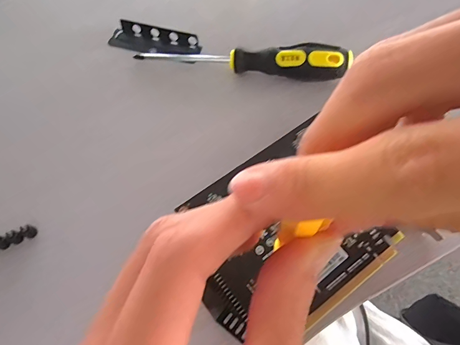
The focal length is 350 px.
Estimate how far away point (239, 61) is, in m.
0.31
